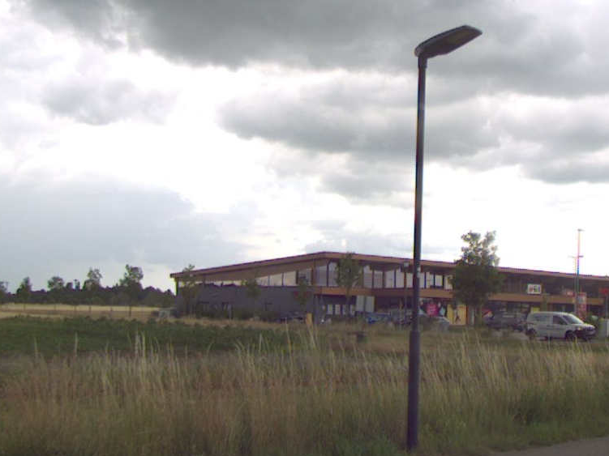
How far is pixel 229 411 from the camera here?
25.1ft

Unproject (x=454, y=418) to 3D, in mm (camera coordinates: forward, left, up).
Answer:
(9013, -1719, -2093)

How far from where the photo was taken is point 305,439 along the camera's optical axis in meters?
7.61

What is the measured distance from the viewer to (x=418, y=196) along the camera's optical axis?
8223mm

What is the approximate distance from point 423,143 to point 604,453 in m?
3.67

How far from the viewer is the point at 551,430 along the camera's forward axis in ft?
30.8

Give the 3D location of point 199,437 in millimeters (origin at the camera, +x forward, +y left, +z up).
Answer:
(7240, 960, -1849)

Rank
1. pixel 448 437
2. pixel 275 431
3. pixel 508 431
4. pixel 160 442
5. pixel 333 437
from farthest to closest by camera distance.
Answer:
pixel 508 431 > pixel 448 437 > pixel 333 437 > pixel 275 431 > pixel 160 442

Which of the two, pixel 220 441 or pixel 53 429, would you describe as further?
pixel 220 441

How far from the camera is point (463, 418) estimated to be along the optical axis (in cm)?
905

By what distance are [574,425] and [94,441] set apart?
19.8 ft

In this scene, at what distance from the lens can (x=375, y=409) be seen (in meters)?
8.41

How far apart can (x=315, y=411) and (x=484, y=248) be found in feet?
160

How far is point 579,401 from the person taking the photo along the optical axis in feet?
35.5

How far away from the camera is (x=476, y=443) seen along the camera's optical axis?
8521 mm

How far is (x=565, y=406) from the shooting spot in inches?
416

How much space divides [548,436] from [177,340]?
3157 centimetres

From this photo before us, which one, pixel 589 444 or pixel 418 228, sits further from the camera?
pixel 589 444

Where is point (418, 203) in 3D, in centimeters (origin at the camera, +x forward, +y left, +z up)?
(828, -117, 23)

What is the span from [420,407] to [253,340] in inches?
1116

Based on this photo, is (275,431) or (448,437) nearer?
(275,431)

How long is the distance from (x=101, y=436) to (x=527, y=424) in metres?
5.28

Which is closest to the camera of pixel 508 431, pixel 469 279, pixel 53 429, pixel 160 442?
pixel 53 429
